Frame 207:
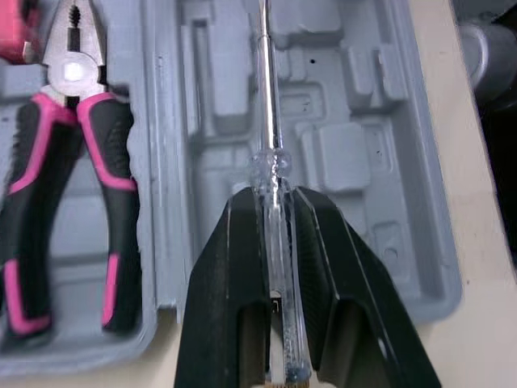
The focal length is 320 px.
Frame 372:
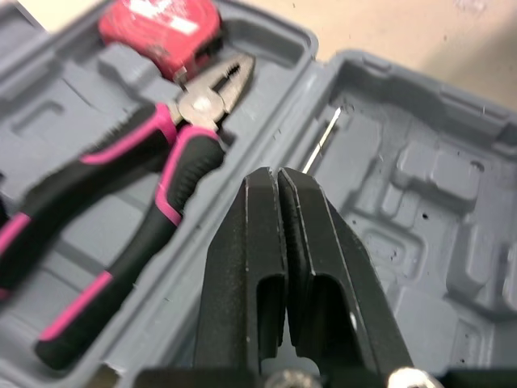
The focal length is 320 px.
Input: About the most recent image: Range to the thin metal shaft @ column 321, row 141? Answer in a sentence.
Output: The image puts the thin metal shaft @ column 321, row 141 at a depth of 149 mm.
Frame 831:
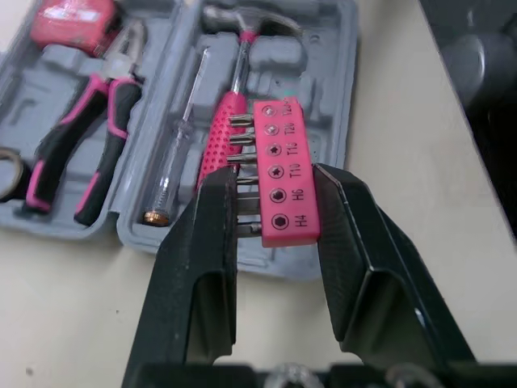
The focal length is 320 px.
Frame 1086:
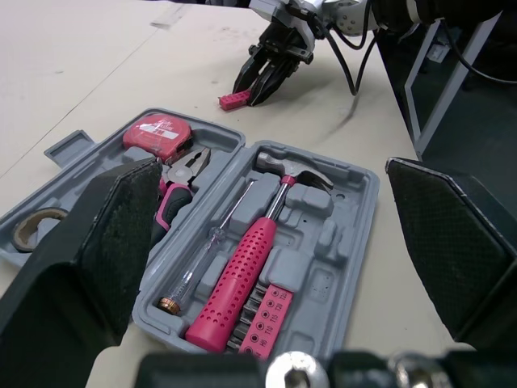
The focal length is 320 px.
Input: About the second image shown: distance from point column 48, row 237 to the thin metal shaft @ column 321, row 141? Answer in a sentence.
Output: The real-world distance between point column 48, row 237 and the thin metal shaft @ column 321, row 141 is approximately 123 mm.
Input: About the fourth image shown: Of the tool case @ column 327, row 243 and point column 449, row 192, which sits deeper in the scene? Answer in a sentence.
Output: As for the tool case @ column 327, row 243 and point column 449, row 192, the farther away is the tool case @ column 327, row 243.
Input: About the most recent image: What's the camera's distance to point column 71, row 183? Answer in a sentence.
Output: The distance from the camera to point column 71, row 183 is 266 mm.
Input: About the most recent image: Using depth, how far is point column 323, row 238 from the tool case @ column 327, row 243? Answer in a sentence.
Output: A straight line from point column 323, row 238 to the tool case @ column 327, row 243 would be 5 mm long.
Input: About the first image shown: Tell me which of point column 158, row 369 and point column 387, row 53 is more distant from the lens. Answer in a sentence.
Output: Of point column 158, row 369 and point column 387, row 53, the camera is farther from point column 387, row 53.
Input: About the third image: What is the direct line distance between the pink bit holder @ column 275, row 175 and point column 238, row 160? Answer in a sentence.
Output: The 3D distance between the pink bit holder @ column 275, row 175 and point column 238, row 160 comes to 14 mm.
